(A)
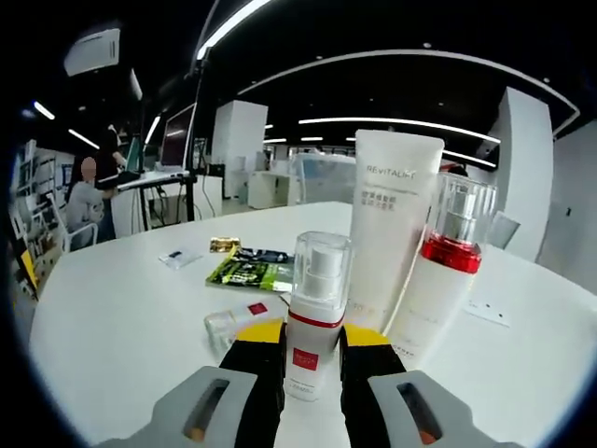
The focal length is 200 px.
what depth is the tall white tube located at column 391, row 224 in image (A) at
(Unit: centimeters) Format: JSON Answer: {"answer_cm": 11.1}
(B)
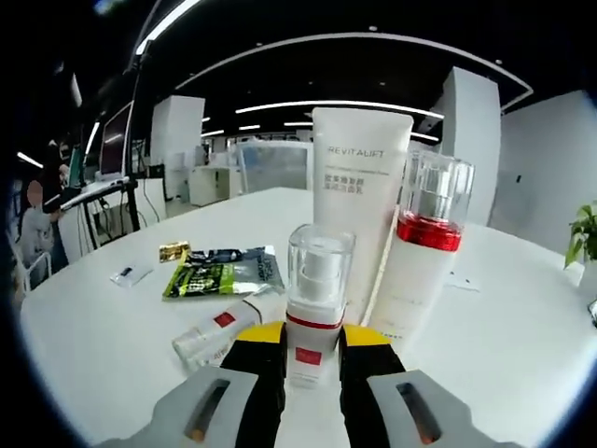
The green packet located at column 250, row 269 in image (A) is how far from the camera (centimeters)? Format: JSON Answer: {"answer_cm": 28.4}
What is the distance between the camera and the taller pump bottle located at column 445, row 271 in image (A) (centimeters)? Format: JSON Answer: {"answer_cm": 8.5}
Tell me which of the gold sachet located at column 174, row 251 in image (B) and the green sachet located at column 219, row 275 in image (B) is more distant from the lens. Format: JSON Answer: {"answer": "gold sachet"}
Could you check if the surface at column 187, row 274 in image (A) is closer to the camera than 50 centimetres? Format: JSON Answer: {"answer": true}
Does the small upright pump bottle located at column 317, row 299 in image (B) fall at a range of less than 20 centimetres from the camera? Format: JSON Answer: {"answer": true}
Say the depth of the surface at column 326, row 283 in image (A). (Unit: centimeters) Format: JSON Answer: {"answer_cm": 8.7}
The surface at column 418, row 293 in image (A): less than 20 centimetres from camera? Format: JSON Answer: {"answer": true}
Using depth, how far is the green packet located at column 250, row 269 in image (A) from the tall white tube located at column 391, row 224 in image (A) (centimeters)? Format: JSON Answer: {"answer_cm": 22.9}
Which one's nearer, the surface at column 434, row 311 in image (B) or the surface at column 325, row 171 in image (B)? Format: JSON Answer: {"answer": "surface at column 325, row 171 in image (B)"}
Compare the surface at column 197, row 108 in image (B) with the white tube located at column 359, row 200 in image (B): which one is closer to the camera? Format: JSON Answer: {"answer": "white tube located at column 359, row 200 in image (B)"}
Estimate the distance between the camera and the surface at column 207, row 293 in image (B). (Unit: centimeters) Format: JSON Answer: {"answer_cm": 20.4}
